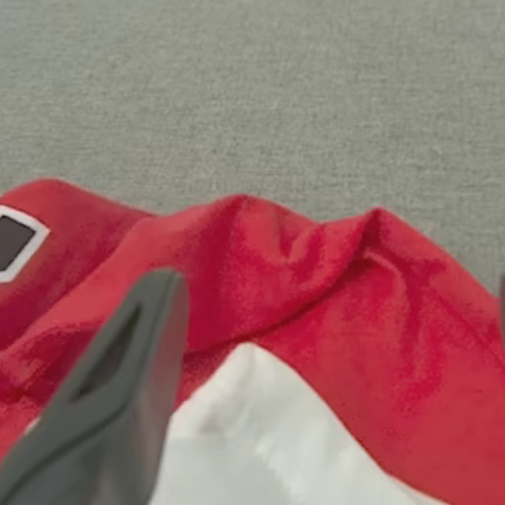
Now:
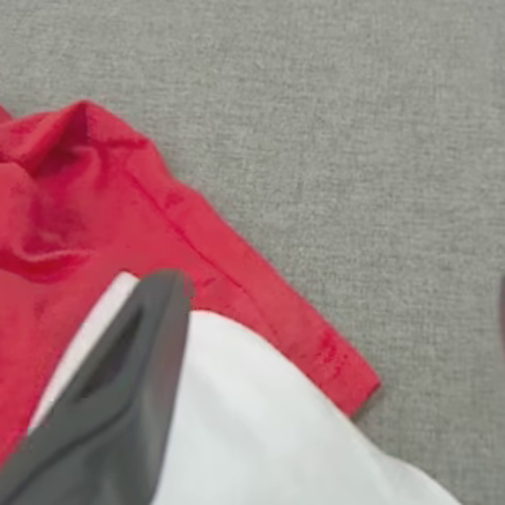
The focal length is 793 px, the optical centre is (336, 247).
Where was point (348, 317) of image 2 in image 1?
out of view
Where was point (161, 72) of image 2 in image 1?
[332, 165]
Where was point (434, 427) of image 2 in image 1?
out of view
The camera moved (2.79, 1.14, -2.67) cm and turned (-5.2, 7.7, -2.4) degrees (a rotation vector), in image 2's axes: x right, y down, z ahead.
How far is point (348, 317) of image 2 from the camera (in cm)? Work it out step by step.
Same point in image 1: out of view, so can't triangulate
Depth ≈ 22.1 cm
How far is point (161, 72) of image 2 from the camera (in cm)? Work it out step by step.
Same point in image 1: (332, 165)
Lens distortion: small
With the camera's turn undone = (332, 165) rotated by (5.2, -7.7, 2.4) degrees = (229, 88)
Shift in x = 229 - 161 = 68 px
Pixels from centre = 229 - 336 = -107 px
Depth = (focal length * move right - pixels from centre * move ahead) / shift = (793 * 2.79 - (-107) * (-2.67)) / 68 = (2212.47 - 285.69) / 68 = 1926.78 / 68 = 28.3 cm
